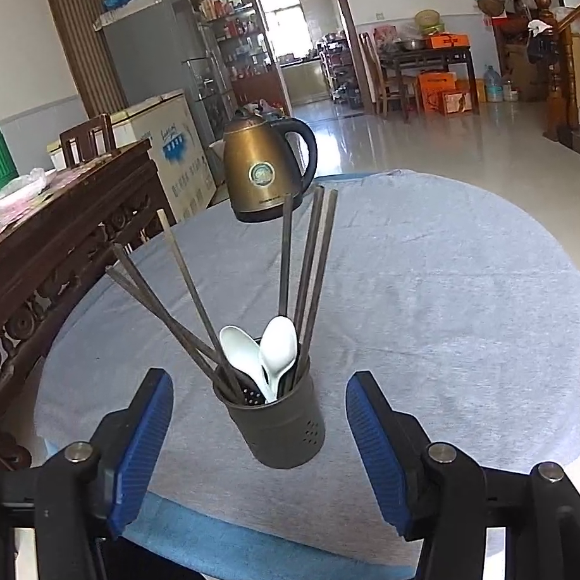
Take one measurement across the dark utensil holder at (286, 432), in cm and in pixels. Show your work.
Physical size ≈ 6.9 cm
Edges: (239, 433), (318, 407)
Apparent size = √((318 - 239)² + (433 - 407)²) = 83 px
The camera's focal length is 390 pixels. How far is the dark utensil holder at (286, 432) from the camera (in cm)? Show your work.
Depth = focal length × physical size / apparent size = 390 × 6.9 / 83 = 32.4 cm
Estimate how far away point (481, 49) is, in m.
3.64
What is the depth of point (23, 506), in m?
0.06
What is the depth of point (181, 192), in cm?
235.7
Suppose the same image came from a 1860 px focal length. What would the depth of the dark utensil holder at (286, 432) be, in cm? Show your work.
Depth = focal length × physical size / apparent size = 1860 × 6.9 / 83 = 154.6 cm
